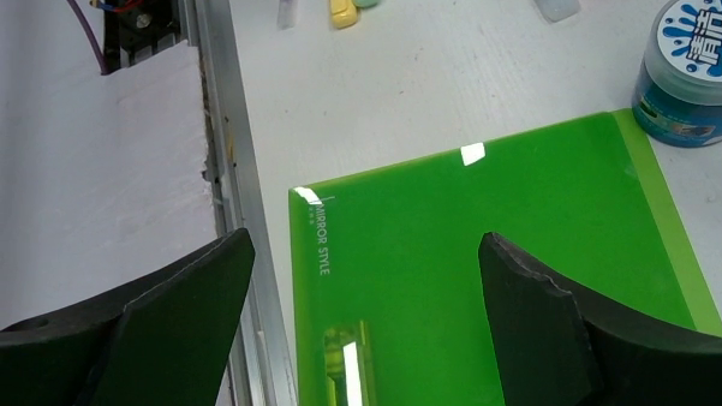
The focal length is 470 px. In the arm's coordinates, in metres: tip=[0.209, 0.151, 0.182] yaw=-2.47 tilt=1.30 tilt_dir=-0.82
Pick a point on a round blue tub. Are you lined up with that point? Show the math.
Round blue tub: pixel (708, 41)
Going straight down, the gripper lands at: (451, 318)
Error right in the image ≈ 0.151 m
Error up in the image ≈ 0.120 m
Image right, in the arm's axes = (cos(yaw), sin(yaw)) = (cos(-2.47), sin(-2.47)) = (-0.783, -0.622)
Image up, in the arm's axes = (-sin(yaw), cos(yaw)) = (0.622, -0.783)
Move = error right × image right + error up × image up = 0.151 × (-0.783, -0.622) + 0.120 × (0.622, -0.783) = (-0.044, -0.188) m
New position = tip + move = (0.209, 0.151) + (-0.044, -0.188) = (0.165, -0.037) m
Distance to move = √((-0.044)² + (-0.188)²) = 0.193 m
Lined up (within 0.02 m)? 0.193 ≥ 0.02, so no
